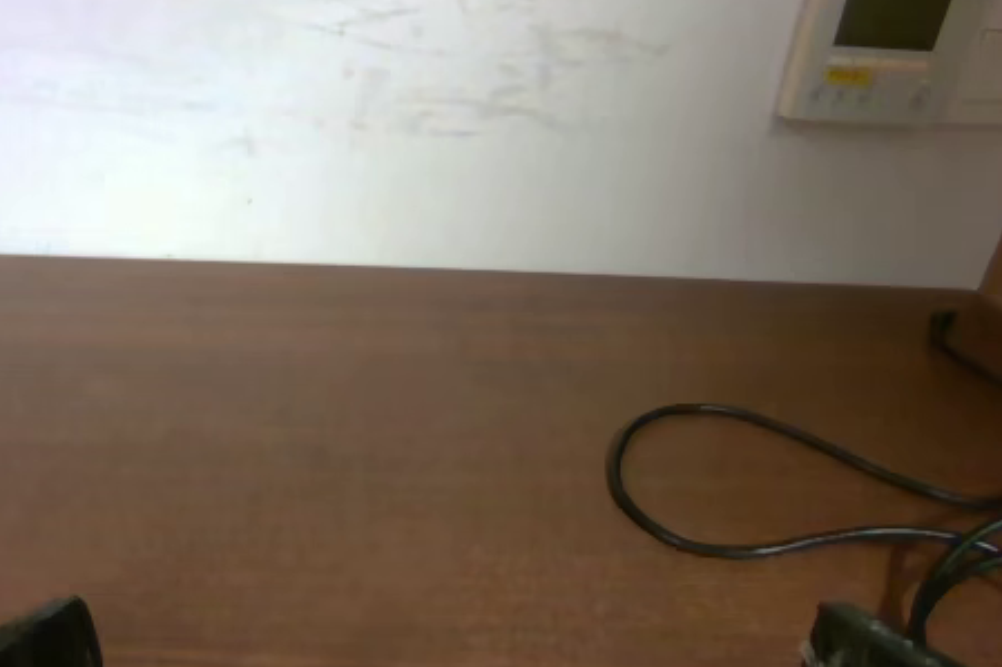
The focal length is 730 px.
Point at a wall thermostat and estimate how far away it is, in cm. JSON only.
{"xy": [891, 25], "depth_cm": 53.6}
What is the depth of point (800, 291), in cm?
63.1
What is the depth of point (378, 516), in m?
0.353
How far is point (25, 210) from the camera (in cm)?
57.9
